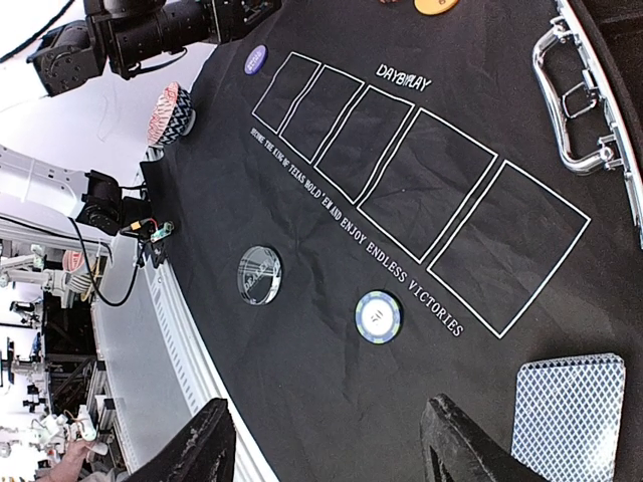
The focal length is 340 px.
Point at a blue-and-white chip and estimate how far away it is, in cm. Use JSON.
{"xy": [378, 315], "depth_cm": 25.1}
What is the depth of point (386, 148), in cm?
27.1
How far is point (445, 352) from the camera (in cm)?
21.4
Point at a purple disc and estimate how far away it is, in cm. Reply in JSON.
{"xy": [255, 60], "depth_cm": 43.3}
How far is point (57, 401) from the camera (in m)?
2.531
